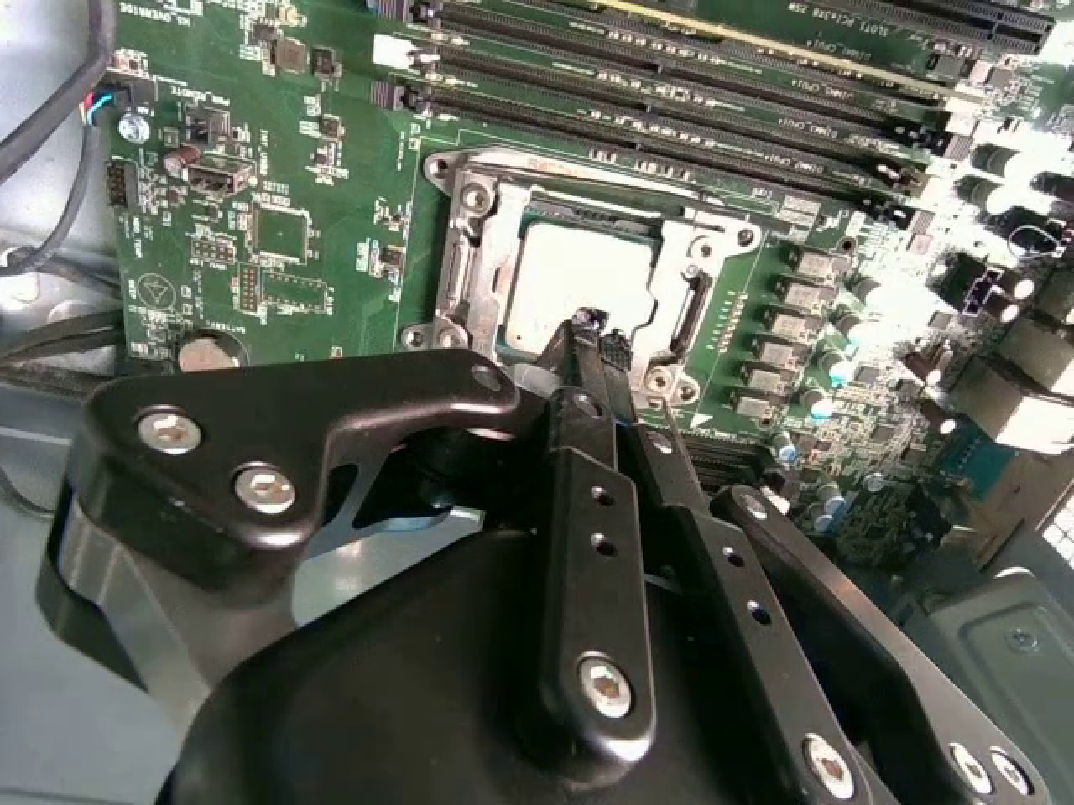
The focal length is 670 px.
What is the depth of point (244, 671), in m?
0.06
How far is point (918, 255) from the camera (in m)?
0.20
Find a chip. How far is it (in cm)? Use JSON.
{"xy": [571, 270], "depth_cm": 20.1}
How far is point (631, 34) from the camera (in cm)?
17.2
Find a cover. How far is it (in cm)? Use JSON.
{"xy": [457, 277], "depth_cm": 20.3}
